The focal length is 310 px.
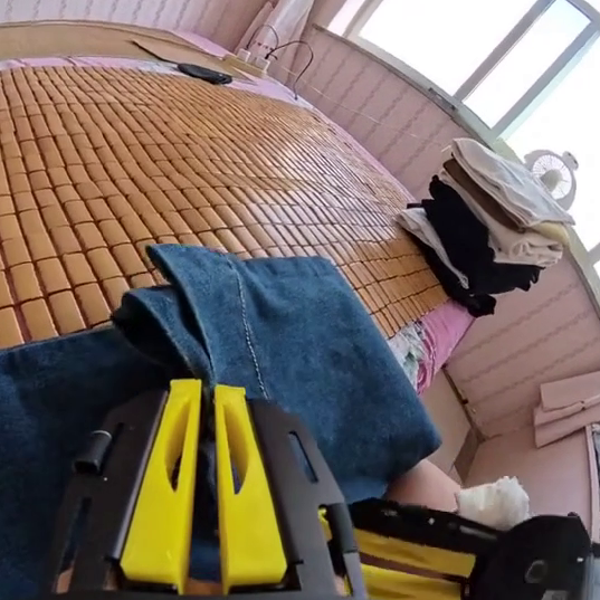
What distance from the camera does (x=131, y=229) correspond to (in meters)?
0.305

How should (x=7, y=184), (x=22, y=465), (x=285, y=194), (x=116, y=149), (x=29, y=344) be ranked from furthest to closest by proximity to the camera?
(x=285, y=194) > (x=116, y=149) > (x=7, y=184) > (x=29, y=344) > (x=22, y=465)

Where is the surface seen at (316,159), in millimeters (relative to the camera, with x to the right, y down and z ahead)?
(57, -362, 800)

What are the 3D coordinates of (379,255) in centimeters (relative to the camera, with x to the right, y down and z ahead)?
(15.4, -8.8, 62.1)

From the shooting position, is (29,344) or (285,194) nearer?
(29,344)

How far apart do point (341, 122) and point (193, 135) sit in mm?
1576

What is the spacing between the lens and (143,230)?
0.314 meters

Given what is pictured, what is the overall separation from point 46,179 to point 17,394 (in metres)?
0.286

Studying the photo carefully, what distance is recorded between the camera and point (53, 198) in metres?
0.276

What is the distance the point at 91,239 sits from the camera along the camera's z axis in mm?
268

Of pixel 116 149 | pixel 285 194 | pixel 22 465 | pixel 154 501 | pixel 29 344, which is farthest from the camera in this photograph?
pixel 285 194

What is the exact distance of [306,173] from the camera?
68.6cm

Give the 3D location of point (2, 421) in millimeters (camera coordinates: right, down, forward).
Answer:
(-181, 66, 124)

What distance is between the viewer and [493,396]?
1.645 m

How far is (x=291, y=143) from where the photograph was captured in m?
0.780

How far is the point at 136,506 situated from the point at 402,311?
532 mm

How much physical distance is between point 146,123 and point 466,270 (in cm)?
72.8

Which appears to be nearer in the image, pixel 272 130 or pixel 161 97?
pixel 161 97

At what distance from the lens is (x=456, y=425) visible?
1.585 meters

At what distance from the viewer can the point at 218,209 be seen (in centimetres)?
41.0

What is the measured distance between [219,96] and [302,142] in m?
0.256

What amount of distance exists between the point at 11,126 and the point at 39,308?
374 mm

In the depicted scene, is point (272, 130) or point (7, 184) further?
point (272, 130)
